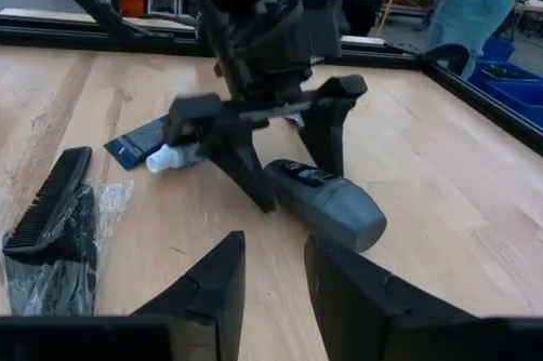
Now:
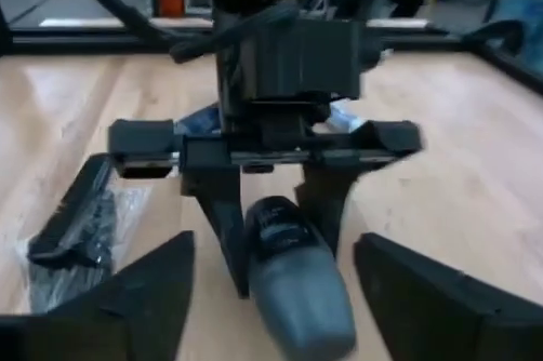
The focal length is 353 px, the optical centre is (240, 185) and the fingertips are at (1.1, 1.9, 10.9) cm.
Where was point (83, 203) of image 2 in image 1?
[63, 196]
